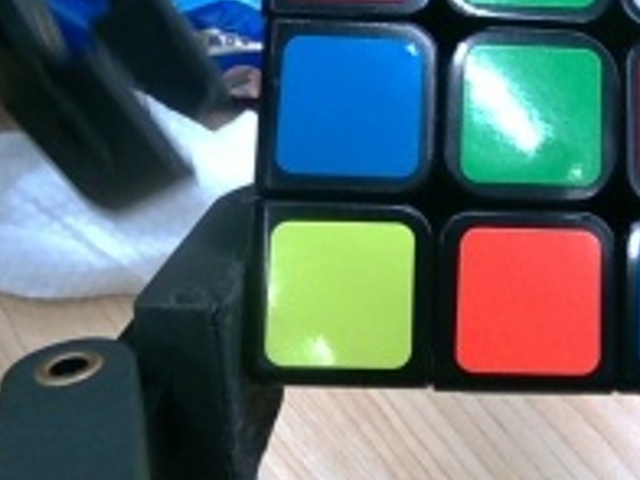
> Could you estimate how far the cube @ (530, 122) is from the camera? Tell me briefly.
About 7 cm from the camera.
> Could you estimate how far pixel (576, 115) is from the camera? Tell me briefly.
About 7 cm from the camera.
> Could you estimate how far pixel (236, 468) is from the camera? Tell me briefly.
About 8 cm from the camera.
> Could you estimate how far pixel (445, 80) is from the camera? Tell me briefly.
About 8 cm from the camera.
